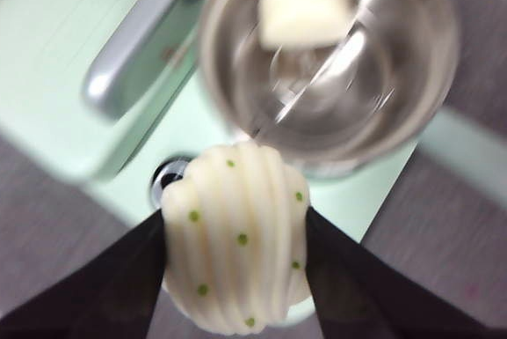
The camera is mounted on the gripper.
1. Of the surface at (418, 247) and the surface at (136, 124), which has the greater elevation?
The surface at (136, 124)
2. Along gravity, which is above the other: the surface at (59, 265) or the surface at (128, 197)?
The surface at (128, 197)
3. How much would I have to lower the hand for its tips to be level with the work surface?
24.1 centimeters
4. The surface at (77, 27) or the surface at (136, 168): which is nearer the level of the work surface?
The surface at (136, 168)
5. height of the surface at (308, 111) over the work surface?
7.9 centimeters
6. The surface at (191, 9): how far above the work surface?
9.1 centimeters
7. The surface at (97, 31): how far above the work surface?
8.9 centimeters
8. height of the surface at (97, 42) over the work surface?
8.9 centimeters
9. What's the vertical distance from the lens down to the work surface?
36.8 centimeters
